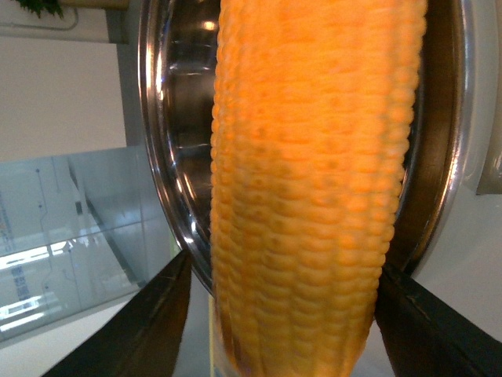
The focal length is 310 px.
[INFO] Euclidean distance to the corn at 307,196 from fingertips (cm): 3.8
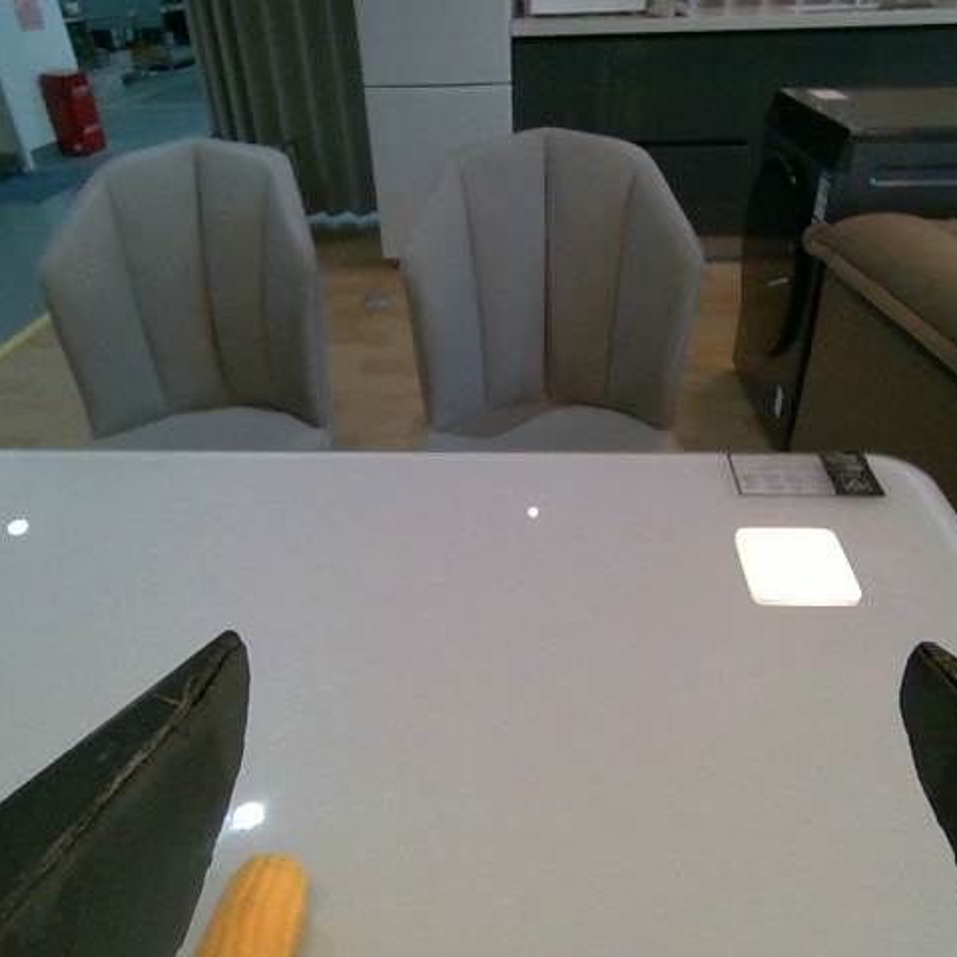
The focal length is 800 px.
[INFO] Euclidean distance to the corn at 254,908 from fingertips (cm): 35.6
